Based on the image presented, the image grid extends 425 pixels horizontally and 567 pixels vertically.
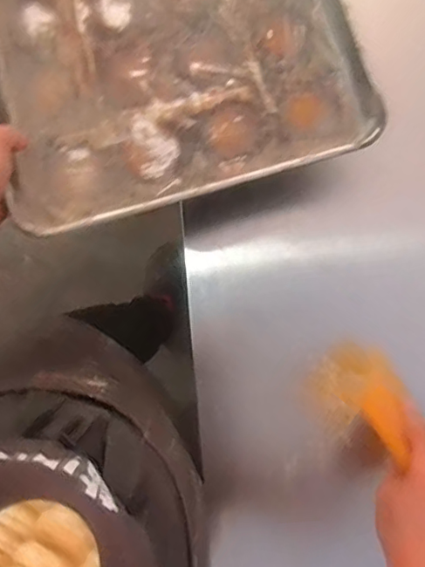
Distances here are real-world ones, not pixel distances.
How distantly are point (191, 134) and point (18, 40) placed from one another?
22.9cm

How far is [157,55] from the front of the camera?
1.988 ft

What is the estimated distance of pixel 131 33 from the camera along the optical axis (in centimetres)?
60.7

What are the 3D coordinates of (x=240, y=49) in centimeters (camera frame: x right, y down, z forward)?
(3.2, -27.5, 60.6)

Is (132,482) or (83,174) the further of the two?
(83,174)

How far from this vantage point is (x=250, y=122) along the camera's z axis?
1.963 feet

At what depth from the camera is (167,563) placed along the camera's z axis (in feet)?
1.551

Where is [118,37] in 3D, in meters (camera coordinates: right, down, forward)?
(-0.110, -0.287, 0.608)

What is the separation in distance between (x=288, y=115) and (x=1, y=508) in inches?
18.08

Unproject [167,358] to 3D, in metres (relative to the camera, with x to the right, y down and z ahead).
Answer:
(-0.101, 0.165, 1.299)

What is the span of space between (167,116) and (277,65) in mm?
141

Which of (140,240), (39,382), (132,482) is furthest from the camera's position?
(140,240)

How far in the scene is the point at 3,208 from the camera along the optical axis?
1.821ft

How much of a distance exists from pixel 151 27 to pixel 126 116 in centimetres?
11.2

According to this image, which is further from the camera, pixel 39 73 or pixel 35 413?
pixel 39 73

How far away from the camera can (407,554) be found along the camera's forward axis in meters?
0.528

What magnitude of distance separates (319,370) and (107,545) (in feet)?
1.366

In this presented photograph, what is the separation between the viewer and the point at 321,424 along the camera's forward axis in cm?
71.7

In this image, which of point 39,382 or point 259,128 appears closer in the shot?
point 39,382

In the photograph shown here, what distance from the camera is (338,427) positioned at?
0.702 metres

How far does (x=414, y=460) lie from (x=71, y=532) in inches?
14.06

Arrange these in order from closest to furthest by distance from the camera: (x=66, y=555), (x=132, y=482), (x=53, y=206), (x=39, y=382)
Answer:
(x=66, y=555), (x=132, y=482), (x=39, y=382), (x=53, y=206)

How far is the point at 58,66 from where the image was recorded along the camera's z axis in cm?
60.5
